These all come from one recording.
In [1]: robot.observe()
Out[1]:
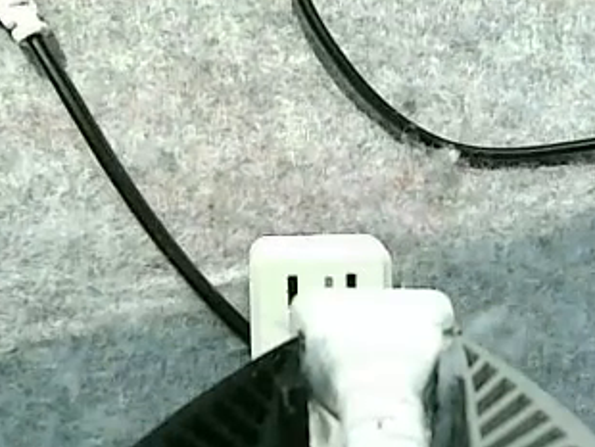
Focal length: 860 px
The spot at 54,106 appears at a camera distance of 20.8 centimeters.
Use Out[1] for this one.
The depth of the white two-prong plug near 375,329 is 13.2 centimeters.
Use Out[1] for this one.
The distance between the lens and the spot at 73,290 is 20.2 centimeters.
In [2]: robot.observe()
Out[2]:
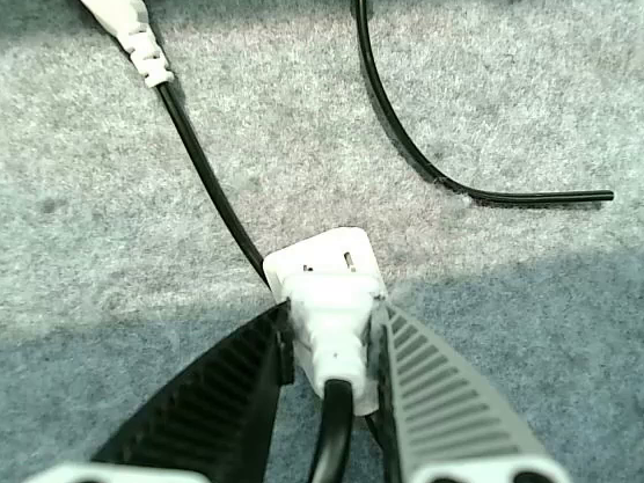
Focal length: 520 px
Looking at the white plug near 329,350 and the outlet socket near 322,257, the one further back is the outlet socket.
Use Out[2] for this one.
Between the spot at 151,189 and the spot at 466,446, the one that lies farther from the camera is the spot at 151,189.
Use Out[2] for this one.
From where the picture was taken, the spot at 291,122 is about 16.7 centimeters away.
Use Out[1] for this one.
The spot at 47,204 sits 20.4 centimeters from the camera.
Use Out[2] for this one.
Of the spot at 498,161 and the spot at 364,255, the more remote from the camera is the spot at 498,161.
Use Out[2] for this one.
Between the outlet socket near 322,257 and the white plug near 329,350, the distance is 3.8 centimeters.
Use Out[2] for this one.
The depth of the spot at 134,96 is 16.0 centimeters.
